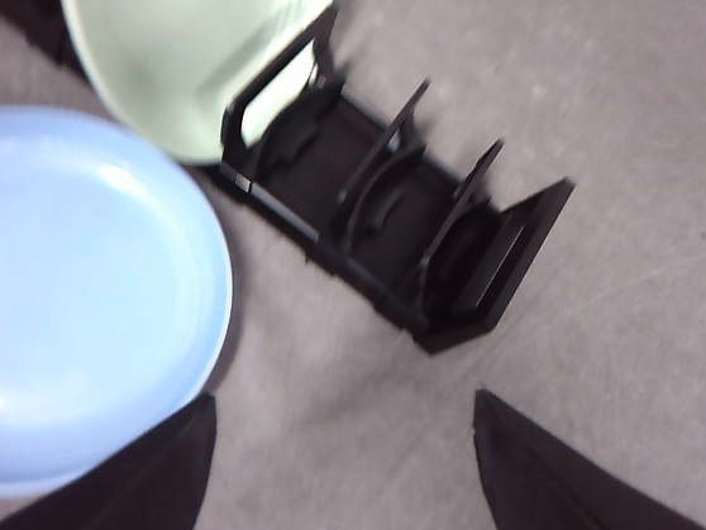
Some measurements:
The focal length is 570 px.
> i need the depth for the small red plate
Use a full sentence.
I can't find the small red plate in this picture.
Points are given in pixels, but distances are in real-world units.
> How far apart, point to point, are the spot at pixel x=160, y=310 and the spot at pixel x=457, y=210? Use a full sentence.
distance from the spot at pixel x=160, y=310 to the spot at pixel x=457, y=210 is roughly 181 mm
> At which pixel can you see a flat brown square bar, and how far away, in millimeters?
I don't see any flat brown square bar in this image.
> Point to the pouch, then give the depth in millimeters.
No pouch in view, so I can't say.
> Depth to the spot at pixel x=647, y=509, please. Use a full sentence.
The z-distance from the camera to the spot at pixel x=647, y=509 is 77 mm.
